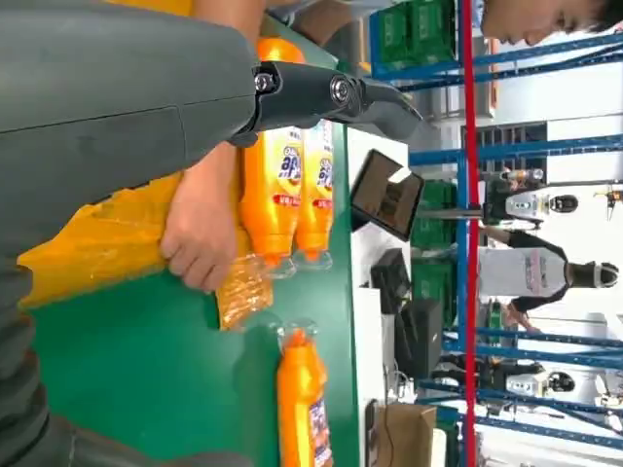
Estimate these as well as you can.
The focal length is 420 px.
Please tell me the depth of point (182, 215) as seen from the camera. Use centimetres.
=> 39.4 cm.
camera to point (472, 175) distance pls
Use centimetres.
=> That's 201.9 cm.
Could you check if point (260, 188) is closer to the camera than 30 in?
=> Yes
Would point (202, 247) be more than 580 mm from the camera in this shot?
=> No
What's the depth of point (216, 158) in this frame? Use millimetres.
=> It's roughly 427 mm from the lens.
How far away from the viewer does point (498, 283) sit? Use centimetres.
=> It's roughly 257.4 cm from the lens.
